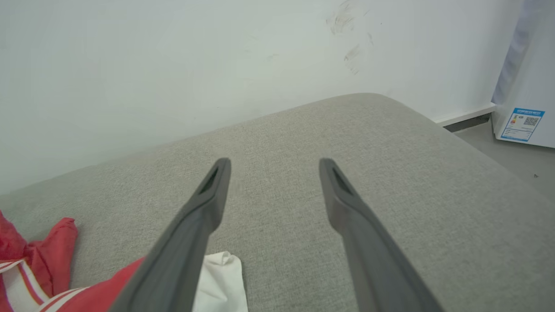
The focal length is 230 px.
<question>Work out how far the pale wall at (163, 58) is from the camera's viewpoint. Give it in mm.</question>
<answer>Around 491 mm</answer>
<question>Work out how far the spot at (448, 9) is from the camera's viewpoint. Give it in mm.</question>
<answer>Around 557 mm</answer>
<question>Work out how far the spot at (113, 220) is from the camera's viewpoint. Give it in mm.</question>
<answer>Around 270 mm</answer>
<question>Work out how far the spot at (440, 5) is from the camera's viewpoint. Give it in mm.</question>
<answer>Around 546 mm</answer>
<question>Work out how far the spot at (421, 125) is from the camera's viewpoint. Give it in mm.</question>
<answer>Around 331 mm</answer>
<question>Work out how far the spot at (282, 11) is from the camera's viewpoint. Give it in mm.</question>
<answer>Around 488 mm</answer>
